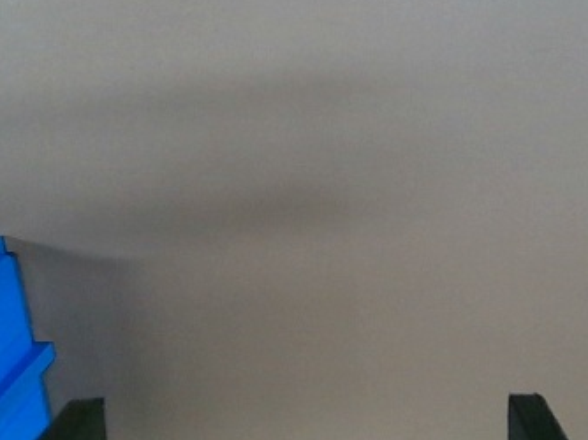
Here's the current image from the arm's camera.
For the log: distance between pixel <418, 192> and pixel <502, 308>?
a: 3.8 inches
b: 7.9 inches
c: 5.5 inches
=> c
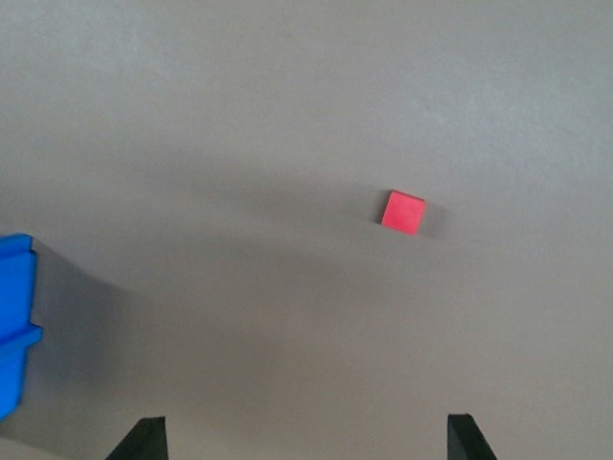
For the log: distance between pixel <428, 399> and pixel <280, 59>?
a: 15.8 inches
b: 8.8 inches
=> a
